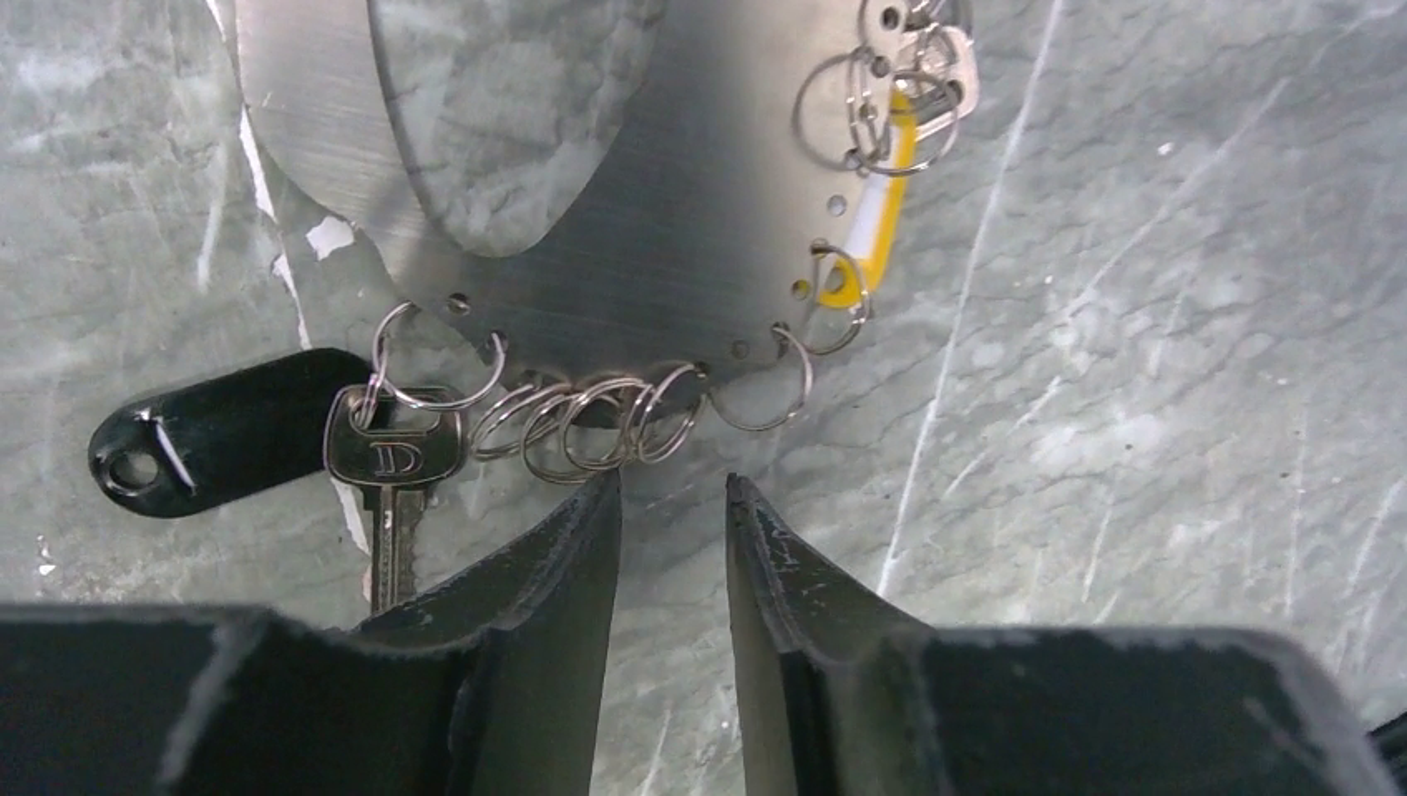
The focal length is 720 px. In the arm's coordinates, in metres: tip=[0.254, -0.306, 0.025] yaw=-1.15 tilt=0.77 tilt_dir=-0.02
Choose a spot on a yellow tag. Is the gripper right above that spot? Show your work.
Yellow tag: pixel (881, 198)
Going straight down, the gripper lands at: (654, 470)
Gap right in the picture ≈ 0.050 m
Gap up in the picture ≈ 0.060 m
Picture right, in the arm's axes = (cos(yaw), sin(yaw)) = (cos(-1.15), sin(-1.15)) = (0.408, -0.913)
Picture up, in the arm's axes = (-sin(yaw), cos(yaw)) = (0.913, 0.408)
Move = gap right · picture right + gap up · picture up = 0.050 · (0.408, -0.913) + 0.060 · (0.913, 0.408) = (0.075, -0.021) m
New position = tip + move = (0.254, -0.306) + (0.075, -0.021) = (0.329, -0.327) m
Distance to move = √(0.075² + (-0.021)²) = 0.078 m
Lined up (within 0.02 m)? 0.078 ≥ 0.02, so no
